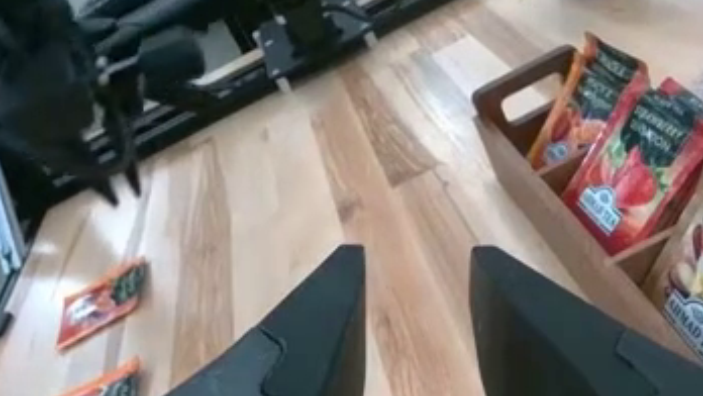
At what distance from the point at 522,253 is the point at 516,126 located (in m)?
0.085

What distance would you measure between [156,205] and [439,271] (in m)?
0.343

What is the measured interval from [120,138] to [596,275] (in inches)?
12.68

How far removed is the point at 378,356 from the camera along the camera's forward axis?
1.169 feet

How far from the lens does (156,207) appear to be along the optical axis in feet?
2.055

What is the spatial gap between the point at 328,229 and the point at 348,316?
0.393 metres

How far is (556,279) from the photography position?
0.341 m

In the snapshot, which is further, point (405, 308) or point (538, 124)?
point (538, 124)

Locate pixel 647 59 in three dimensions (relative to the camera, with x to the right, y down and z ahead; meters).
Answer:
(0.211, -0.099, 0.460)

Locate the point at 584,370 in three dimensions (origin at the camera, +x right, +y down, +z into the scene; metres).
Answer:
(0.023, 0.017, 0.066)

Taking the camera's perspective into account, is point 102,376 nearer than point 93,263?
Yes

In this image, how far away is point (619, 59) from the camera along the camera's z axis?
1.131 ft

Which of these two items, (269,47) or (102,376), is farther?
(269,47)

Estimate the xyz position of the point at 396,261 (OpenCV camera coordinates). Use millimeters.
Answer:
(28, 39, 411)

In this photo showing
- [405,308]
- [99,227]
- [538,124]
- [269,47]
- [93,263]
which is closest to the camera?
[405,308]

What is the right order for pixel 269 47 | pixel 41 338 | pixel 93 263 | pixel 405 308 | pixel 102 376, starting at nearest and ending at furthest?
pixel 405 308
pixel 102 376
pixel 41 338
pixel 93 263
pixel 269 47

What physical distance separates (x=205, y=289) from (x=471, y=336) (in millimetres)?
219

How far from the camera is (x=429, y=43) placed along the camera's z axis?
0.648 meters

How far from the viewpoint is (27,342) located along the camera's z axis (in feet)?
1.746

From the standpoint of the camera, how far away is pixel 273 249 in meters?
0.482

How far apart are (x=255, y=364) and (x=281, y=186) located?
0.487 m

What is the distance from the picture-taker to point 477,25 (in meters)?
0.632

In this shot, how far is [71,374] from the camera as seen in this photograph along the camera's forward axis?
1.540 feet
